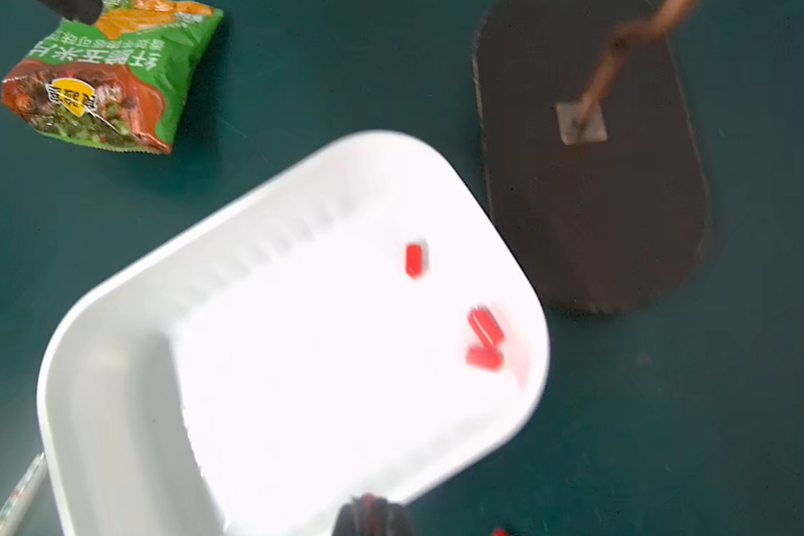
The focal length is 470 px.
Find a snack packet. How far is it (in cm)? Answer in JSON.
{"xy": [98, 89], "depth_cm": 31.2}
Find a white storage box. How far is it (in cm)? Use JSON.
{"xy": [260, 382], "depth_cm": 29.9}
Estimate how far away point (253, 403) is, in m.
0.295
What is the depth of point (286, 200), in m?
0.271
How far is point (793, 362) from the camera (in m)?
0.259
